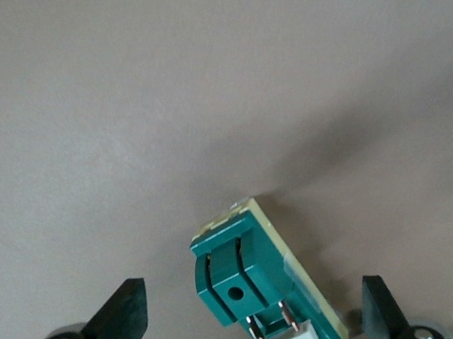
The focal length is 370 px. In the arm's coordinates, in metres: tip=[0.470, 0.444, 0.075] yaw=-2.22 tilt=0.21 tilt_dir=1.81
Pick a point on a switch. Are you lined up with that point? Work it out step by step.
Switch: at (248, 276)
Where the gripper would land: (276, 211)
Offset right in the image ~ -0.010 m
Offset up in the image ~ -0.019 m
Image right, in the arm's axes = (cos(yaw), sin(yaw)) = (cos(-2.22), sin(-2.22)) = (-0.605, -0.797)
Image up, in the arm's axes = (-sin(yaw), cos(yaw)) = (0.797, -0.605)
Move = offset right * image right + offset up * image up = -0.010 * (-0.605, -0.797) + (-0.019) * (0.797, -0.605) = (-0.009, 0.019) m
Target = tip + move = (0.470, 0.444) + (-0.009, 0.019) = (0.461, 0.463) m
Distance to move = sqrt((-0.009)**2 + 0.019**2) = 0.021 m
Lined up (within 0.02 m)? 0.021 >= 0.02, so no
